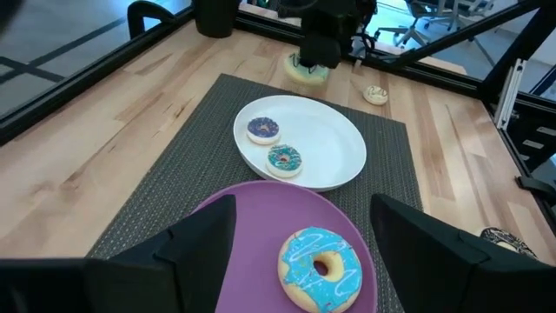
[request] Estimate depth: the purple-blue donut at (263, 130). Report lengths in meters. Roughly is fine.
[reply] 0.40 m
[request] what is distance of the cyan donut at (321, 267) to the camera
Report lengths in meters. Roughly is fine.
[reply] 0.27 m
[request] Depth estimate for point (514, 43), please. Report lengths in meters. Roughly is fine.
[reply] 0.59 m
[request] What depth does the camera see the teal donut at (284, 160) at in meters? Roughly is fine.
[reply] 0.37 m
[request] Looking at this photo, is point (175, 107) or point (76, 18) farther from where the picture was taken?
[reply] Point (76, 18)
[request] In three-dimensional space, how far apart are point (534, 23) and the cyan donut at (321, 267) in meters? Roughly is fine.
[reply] 0.66 m
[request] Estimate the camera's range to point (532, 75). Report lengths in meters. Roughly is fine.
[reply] 2.80 m
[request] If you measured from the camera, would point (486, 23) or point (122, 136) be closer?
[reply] Point (122, 136)
